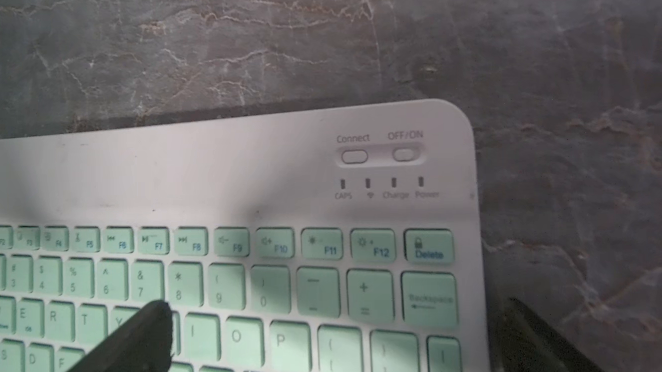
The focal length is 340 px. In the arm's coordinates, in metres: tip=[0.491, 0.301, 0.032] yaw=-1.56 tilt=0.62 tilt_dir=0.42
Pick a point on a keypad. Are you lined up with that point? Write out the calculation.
Keypad: at (310, 311)
Spot straight below the gripper: (347, 312)
Gap right in the image ≈ -0.012 m
Gap up in the image ≈ -0.001 m
Image right, in the arm's axes = (cos(yaw), sin(yaw)) = (cos(-1.56), sin(-1.56)) = (0.011, -1.000)
Image up, in the arm's axes = (-sin(yaw), cos(yaw)) = (1.000, 0.011)
Move = gap right * image right + gap up * image up = -0.012 * (0.011, -1.000) + (-0.001) * (1.000, 0.011) = (-0.001, 0.012) m
Target = tip + move = (0.491, 0.301) + (-0.001, 0.012) = (0.490, 0.313) m
Distance to move = sqrt((-0.001)^2 + 0.012^2) = 0.012 m
Lined up (within 0.02 m)? 0.012 < 0.02, so yes
